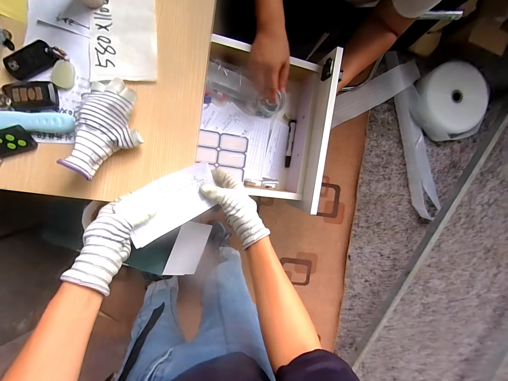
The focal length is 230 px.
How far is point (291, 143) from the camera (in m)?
0.62
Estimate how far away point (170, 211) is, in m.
0.35
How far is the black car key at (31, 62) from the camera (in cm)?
34.9
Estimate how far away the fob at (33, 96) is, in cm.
35.1
